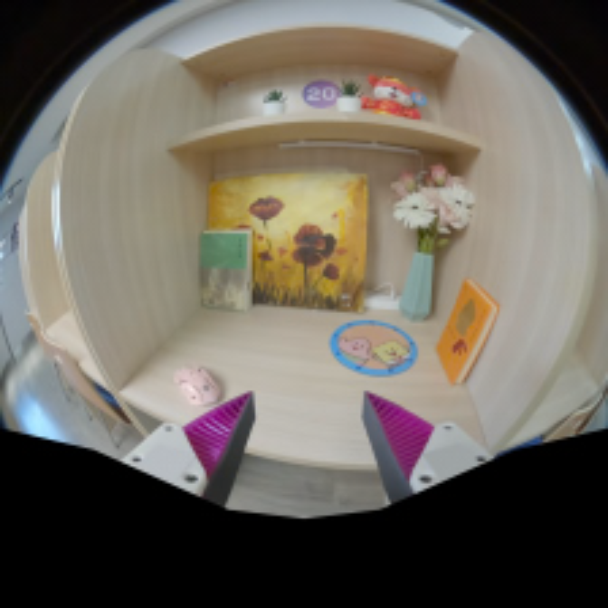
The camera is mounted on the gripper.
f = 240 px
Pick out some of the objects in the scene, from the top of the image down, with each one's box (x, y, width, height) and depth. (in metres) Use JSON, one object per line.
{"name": "flower bouquet", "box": [391, 166, 84, 154], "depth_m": 0.449}
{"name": "yellow flower painting", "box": [206, 174, 163, 138], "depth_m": 0.644}
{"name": "green book", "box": [201, 231, 51, 78], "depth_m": 0.667}
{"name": "teal vase", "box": [399, 252, 35, 68], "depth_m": 0.595}
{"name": "orange book", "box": [437, 280, 62, 103], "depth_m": 0.377}
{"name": "white power strip", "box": [364, 293, 35, 16], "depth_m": 0.709}
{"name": "round blue placemat", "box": [328, 320, 90, 57], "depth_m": 0.508}
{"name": "pink computer mouse", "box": [174, 366, 46, 38], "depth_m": 0.384}

